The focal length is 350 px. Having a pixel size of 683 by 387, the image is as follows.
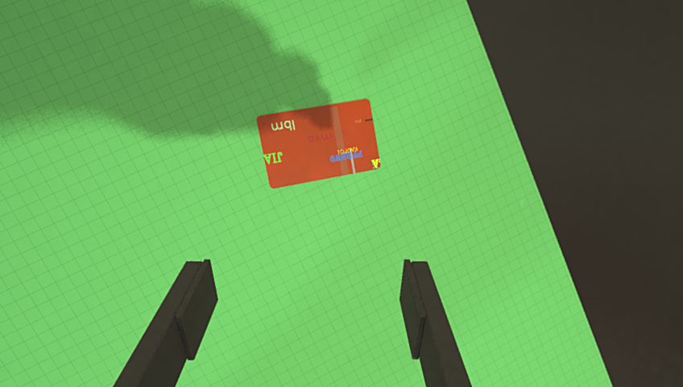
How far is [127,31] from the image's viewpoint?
0.24 m

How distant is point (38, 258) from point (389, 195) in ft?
0.82

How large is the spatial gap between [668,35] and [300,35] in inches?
66.79

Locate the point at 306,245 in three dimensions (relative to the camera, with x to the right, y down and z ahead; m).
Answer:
(-0.027, 0.040, 0.270)

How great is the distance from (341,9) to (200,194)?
171 millimetres

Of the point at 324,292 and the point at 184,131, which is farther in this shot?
the point at 324,292

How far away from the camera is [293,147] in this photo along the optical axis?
0.26 meters

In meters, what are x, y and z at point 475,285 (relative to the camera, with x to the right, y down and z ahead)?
(0.112, 0.077, 0.296)

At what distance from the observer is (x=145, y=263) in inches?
9.92

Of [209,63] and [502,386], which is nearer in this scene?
[209,63]

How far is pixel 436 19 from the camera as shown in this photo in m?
0.27

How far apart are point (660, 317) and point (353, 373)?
1.71 meters

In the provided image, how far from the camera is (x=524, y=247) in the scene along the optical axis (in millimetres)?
301

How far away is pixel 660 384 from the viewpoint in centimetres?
142.0

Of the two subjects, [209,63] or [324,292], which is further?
[324,292]

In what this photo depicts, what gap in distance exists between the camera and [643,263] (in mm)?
1366

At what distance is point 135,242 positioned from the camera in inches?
9.84
